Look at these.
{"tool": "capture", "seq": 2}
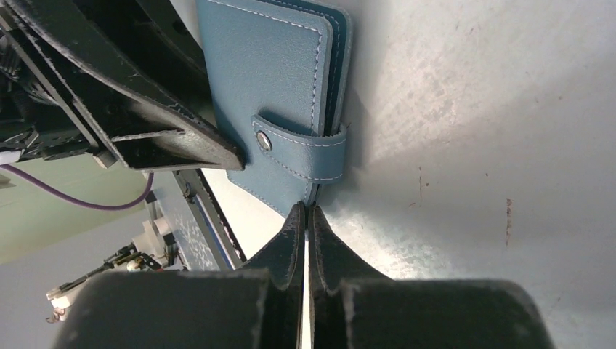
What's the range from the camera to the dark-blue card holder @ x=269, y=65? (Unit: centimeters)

11.9 centimetres

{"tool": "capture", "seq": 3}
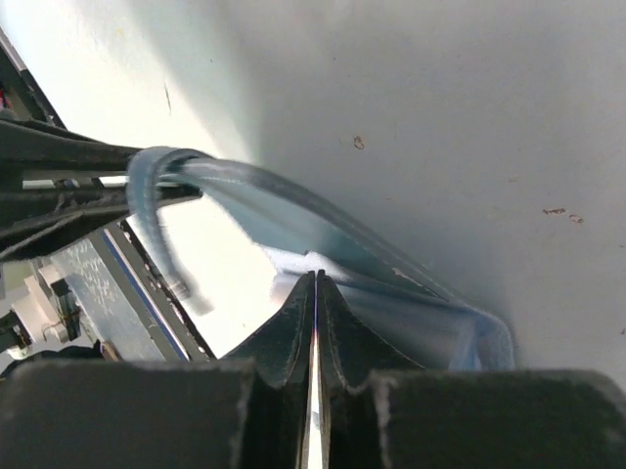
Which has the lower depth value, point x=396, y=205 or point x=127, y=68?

point x=396, y=205

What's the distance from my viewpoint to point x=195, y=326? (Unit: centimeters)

32.9 centimetres

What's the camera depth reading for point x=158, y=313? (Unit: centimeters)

38.3 centimetres

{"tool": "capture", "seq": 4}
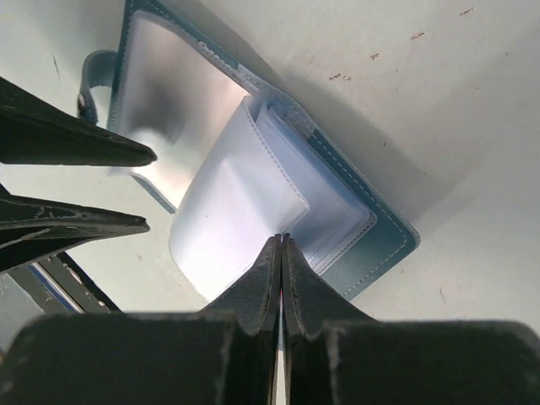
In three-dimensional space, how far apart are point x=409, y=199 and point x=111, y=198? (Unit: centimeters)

19.6 centimetres

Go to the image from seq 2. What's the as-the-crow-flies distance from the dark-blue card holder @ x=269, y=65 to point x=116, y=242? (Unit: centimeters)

206.1 centimetres

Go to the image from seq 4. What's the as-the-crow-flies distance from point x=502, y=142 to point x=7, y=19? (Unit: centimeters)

27.0 centimetres

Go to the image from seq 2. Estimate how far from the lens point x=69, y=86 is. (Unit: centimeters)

15.3 centimetres

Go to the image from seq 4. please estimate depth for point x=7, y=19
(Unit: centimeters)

22.1 centimetres

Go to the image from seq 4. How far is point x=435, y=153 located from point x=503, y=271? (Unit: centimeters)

5.4 centimetres

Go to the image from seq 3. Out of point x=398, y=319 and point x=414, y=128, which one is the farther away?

point x=398, y=319

